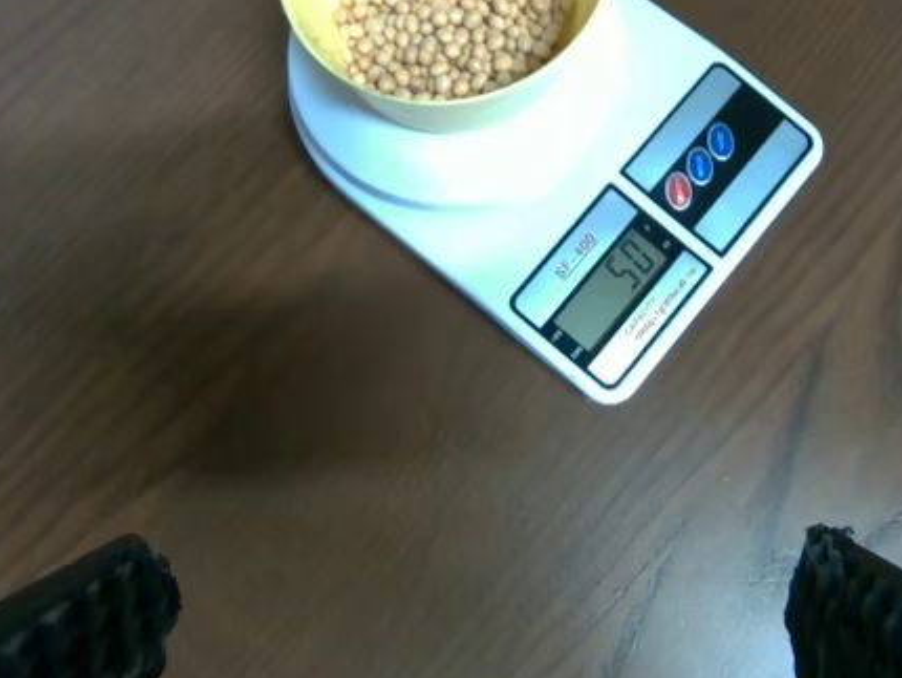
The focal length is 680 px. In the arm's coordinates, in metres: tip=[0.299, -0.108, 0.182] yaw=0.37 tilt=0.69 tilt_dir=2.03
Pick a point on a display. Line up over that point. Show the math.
Display: at (628, 273)
Going straight down, the gripper lands at: (511, 527)
Error right in the image ≈ 0.048 m
Error up in the image ≈ 0.101 m
Image right, in the arm's axes = (cos(yaw), sin(yaw)) = (cos(0.37), sin(0.37)) = (0.932, 0.362)
Image up, in the arm's axes = (-sin(yaw), cos(yaw)) = (-0.362, 0.932)
Move = error right × image right + error up × image up = 0.048 × (0.932, 0.362) + 0.101 × (-0.362, 0.932) = (0.008, 0.112) m
New position = tip + move = (0.299, -0.108) + (0.008, 0.112) = (0.307, 0.004) m
Length of the move = √(0.008² + 0.112²) = 0.112 m
Lined up before the move (within 0.02 m)? 0.112 ≥ 0.02, so no
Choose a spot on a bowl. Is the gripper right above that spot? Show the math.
Bowl: at (477, 114)
Going straight down, the gripper lands at: (511, 527)
Error right in the image ≈ -0.010 m
Error up in the image ≈ 0.145 m
Image right, in the arm's axes = (cos(yaw), sin(yaw)) = (cos(0.37), sin(0.37)) = (0.932, 0.362)
Image up, in the arm's axes = (-sin(yaw), cos(yaw)) = (-0.362, 0.932)
Move = error right × image right + error up × image up = -0.010 × (0.932, 0.362) + 0.145 × (-0.362, 0.932) = (-0.062, 0.132) m
New position = tip + move = (0.299, -0.108) + (-0.062, 0.132) = (0.237, 0.024) m
Length of the move = √((-0.062)² + 0.132²) = 0.146 m
Lined up (within 0.02 m)? 0.146 ≥ 0.02, so no
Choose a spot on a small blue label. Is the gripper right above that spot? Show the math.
Small blue label: at (720, 135)
Going straight down, the gripper lands at: (511, 527)
Error right in the image ≈ 0.088 m
Error up in the image ≈ 0.160 m
Image right, in the arm's axes = (cos(yaw), sin(yaw)) = (cos(0.37), sin(0.37)) = (0.932, 0.362)
Image up, in the arm's axes = (-sin(yaw), cos(yaw)) = (-0.362, 0.932)
Move = error right × image right + error up × image up = 0.088 × (0.932, 0.362) + 0.160 × (-0.362, 0.932) = (0.024, 0.181) m
New position = tip + move = (0.299, -0.108) + (0.024, 0.181) = (0.323, 0.073) m
Length of the move = √(0.024² + 0.181²) = 0.183 m
Lined up (within 0.02 m)? 0.183 ≥ 0.02, so no
